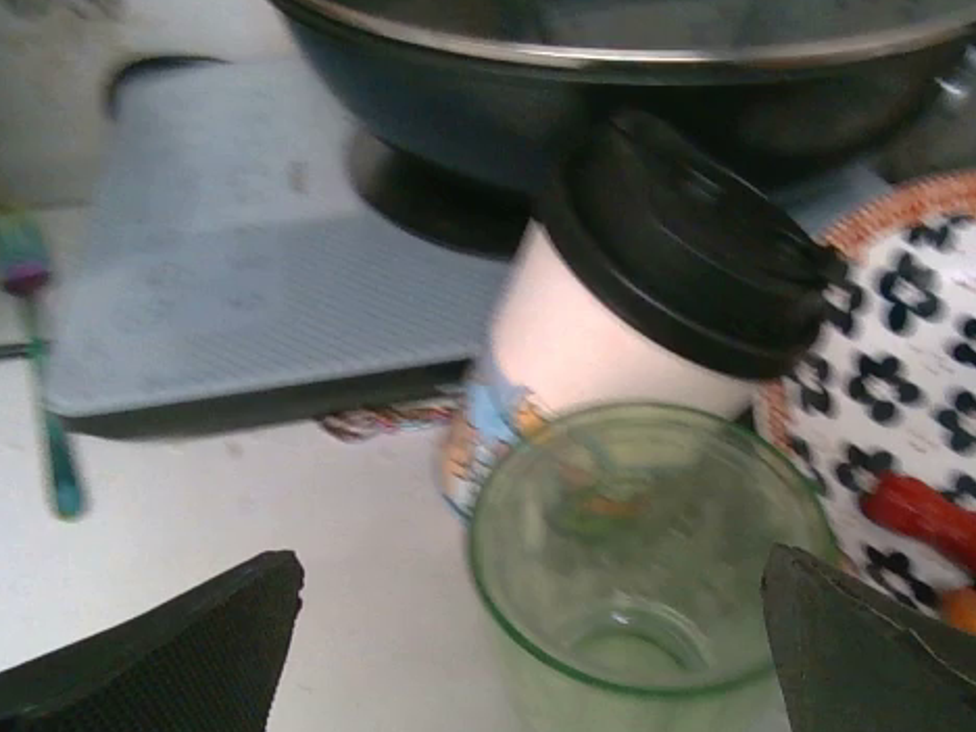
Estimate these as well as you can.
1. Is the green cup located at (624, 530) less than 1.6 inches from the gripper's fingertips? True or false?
False
